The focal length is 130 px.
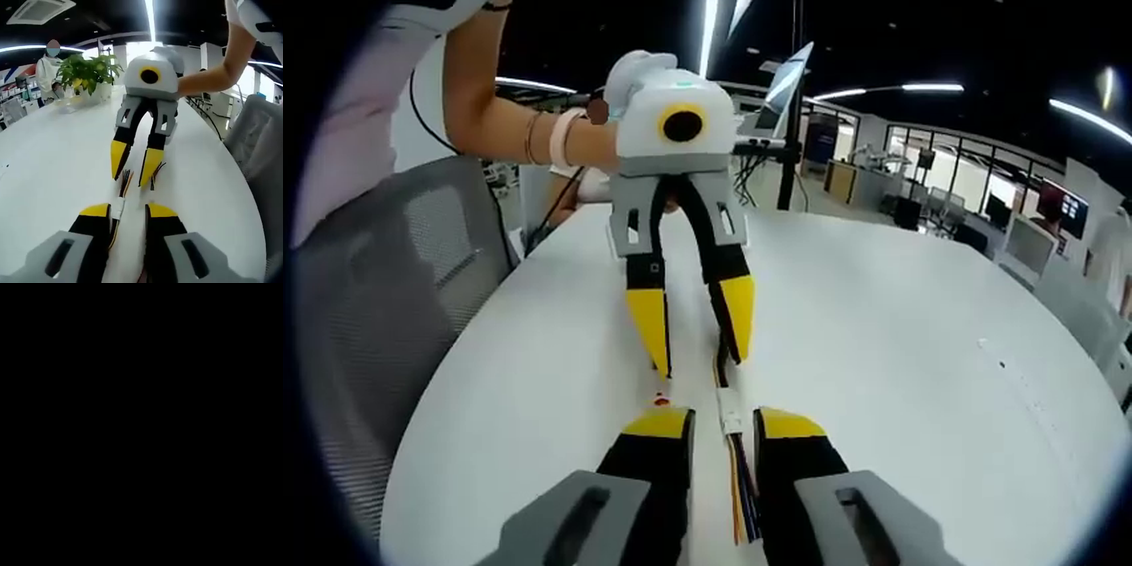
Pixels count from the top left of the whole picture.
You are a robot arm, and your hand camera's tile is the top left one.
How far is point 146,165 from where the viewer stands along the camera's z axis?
14.4 centimetres

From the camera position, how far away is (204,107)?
3161mm

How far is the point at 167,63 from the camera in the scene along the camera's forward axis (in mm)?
131

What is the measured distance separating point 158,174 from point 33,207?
227 millimetres

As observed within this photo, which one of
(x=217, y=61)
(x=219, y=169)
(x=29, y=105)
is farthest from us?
(x=217, y=61)

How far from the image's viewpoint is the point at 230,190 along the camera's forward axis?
0.17m

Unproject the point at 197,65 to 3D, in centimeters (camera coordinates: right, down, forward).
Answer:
(254.5, -334.2, 430.1)

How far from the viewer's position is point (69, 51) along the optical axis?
13.370ft

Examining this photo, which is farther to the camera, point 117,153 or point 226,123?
point 226,123

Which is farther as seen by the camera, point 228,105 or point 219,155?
point 228,105

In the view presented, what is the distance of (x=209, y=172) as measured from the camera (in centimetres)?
21.0

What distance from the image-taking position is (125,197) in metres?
0.17

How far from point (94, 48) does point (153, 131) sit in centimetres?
652.7

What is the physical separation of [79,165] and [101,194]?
0.09 meters

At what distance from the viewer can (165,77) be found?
5.54 inches

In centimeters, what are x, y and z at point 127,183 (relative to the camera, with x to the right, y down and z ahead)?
(-2.2, 6.6, 19.0)

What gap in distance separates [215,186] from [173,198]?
0.278ft

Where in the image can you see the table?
(30, 177)
